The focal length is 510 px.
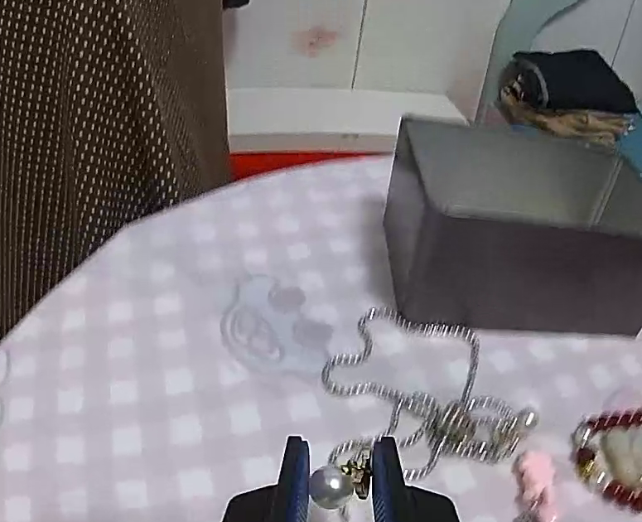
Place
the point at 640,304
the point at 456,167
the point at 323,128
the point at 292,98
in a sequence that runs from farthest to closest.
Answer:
1. the point at 292,98
2. the point at 323,128
3. the point at 456,167
4. the point at 640,304

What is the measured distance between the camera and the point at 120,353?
215 mm

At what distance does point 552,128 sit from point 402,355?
1.128 metres

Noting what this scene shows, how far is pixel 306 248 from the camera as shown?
10.99 inches

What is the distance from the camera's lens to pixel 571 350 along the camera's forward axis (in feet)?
0.768

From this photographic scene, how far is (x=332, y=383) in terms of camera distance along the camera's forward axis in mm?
211

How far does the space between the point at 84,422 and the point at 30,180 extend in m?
0.509

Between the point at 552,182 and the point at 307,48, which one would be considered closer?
the point at 552,182

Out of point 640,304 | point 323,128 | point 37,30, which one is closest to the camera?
point 640,304

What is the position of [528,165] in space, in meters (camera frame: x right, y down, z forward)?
(0.121, -0.059, 0.281)

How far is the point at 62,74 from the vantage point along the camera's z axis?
0.497m

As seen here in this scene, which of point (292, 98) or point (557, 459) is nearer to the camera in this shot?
point (557, 459)

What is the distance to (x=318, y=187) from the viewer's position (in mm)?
328

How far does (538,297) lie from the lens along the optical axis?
0.739 feet

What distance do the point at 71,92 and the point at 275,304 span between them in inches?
16.53

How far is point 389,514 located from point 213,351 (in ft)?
0.482

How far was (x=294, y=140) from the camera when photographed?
1.103 metres

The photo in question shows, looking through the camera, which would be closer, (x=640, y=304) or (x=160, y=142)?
(x=640, y=304)

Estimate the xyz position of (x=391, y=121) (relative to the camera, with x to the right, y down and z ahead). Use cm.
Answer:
(16.5, -33.8, 118.6)

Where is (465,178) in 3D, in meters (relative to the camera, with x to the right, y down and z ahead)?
(0.084, -0.050, 0.289)

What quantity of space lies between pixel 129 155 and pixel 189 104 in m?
0.225

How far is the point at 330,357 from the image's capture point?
222 mm

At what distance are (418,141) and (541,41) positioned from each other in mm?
1282
